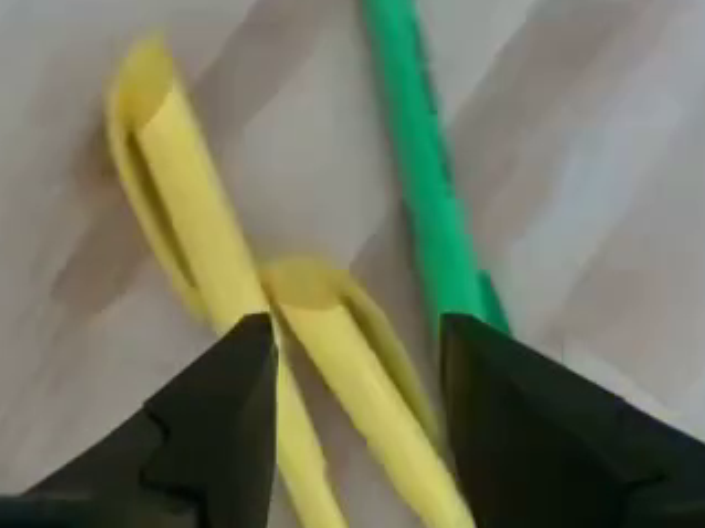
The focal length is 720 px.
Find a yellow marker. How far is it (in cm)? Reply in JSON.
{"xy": [339, 325], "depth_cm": 14.7}
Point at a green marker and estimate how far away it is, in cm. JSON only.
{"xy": [458, 286], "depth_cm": 15.4}
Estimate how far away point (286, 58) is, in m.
0.15
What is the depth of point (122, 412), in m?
0.15
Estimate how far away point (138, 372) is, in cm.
15.0
